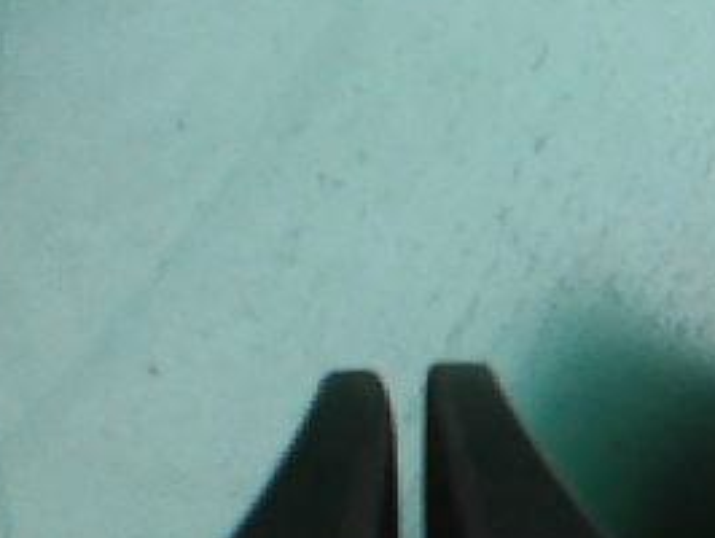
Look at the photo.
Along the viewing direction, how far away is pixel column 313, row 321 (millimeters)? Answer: 293 mm.
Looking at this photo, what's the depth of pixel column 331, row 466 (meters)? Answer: 0.099 m.
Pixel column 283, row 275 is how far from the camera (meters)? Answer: 0.289 m.
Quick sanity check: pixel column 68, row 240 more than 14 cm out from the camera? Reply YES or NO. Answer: YES.
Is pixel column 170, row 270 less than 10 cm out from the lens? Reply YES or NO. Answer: NO.
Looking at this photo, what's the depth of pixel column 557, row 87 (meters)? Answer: 0.328 m.
